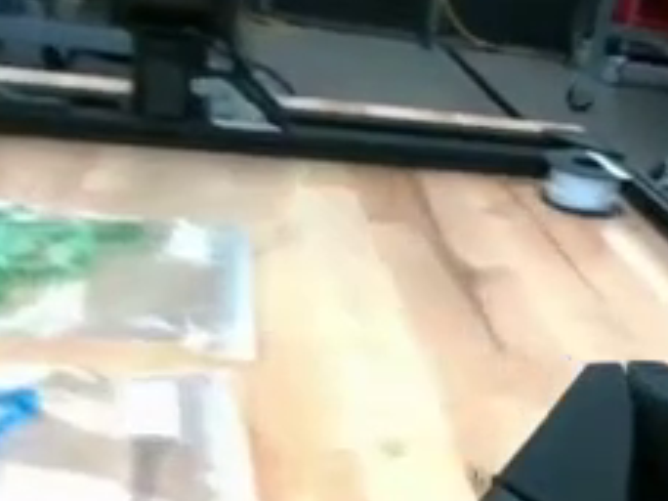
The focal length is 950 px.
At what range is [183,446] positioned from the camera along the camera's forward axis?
396 mm

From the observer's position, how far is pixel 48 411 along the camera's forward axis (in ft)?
1.36

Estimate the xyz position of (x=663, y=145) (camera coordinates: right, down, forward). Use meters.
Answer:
(1.323, -0.426, 3.654)

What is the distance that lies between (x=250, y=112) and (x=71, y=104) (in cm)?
12.9

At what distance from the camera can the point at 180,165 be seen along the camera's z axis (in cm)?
71.1

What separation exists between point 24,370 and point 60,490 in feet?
0.29

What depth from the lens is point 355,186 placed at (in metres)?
0.71

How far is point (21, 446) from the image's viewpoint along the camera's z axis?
390 millimetres

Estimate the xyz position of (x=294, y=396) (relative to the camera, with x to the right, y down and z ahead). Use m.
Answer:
(-0.015, 0.065, 0.437)

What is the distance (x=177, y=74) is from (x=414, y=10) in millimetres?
3667

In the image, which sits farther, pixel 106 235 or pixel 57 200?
pixel 57 200

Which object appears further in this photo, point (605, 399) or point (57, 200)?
point (57, 200)

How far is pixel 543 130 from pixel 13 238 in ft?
1.52

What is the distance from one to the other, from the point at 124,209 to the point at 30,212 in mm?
52

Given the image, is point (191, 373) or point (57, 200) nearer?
point (191, 373)

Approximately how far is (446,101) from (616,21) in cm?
92.1

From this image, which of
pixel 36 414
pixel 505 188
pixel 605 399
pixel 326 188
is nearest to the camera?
pixel 605 399

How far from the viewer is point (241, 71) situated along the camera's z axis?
0.77 meters

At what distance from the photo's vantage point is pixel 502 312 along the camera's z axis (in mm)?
542

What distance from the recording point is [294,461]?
39.3 cm

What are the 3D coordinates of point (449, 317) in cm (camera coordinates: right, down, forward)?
(6.5, 3.7, 52.7)

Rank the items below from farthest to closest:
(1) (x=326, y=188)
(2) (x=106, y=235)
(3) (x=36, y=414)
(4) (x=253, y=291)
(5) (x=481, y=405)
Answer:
1. (1) (x=326, y=188)
2. (2) (x=106, y=235)
3. (4) (x=253, y=291)
4. (5) (x=481, y=405)
5. (3) (x=36, y=414)

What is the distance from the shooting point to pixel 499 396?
45.1 cm
